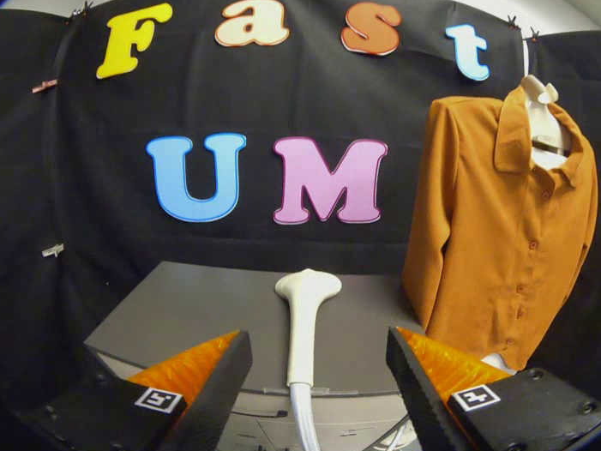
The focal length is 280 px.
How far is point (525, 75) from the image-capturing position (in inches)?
30.10

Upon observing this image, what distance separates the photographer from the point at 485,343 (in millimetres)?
410

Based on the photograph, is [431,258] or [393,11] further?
[393,11]

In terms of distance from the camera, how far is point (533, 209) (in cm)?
34.8

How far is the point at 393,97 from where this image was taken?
0.803m

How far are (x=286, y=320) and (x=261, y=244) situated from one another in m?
0.551

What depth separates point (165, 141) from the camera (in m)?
0.798

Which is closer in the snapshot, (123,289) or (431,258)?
(431,258)

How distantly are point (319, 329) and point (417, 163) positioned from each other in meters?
0.741

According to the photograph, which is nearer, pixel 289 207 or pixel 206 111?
pixel 206 111

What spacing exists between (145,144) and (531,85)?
103.4cm

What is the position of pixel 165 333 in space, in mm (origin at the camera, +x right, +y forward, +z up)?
(-222, 387, -200)

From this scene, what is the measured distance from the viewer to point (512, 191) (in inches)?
13.53

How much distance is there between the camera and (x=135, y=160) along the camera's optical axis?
81.0cm

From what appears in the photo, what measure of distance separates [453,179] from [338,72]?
646 mm

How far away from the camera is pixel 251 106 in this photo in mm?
789

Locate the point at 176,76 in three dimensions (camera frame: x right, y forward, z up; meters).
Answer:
(-0.412, 0.718, 0.538)
